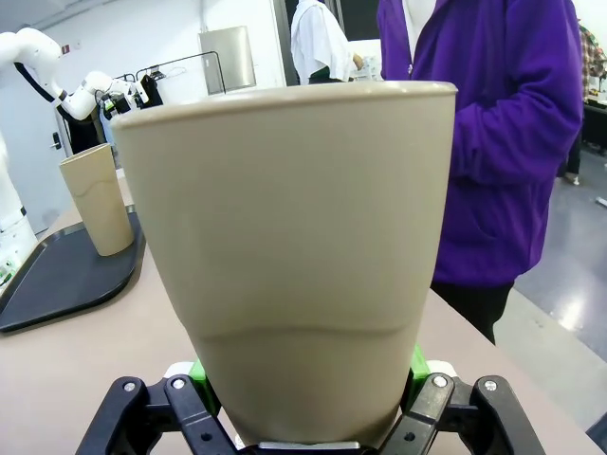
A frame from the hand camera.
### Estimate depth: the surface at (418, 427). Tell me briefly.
From the viewpoint of this photo, the surface at (418, 427) is 0.076 m away.

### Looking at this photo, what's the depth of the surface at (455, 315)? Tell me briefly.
The distance between the lens and the surface at (455, 315) is 0.263 m.

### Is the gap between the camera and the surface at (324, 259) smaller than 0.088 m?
yep

